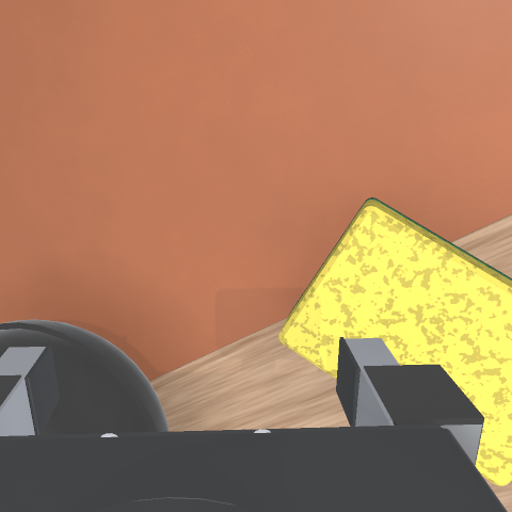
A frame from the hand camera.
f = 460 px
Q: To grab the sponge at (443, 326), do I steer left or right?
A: right
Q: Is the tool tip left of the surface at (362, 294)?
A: yes
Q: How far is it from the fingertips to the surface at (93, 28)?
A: 16 centimeters
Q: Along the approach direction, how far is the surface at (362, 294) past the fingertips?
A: 2 centimeters
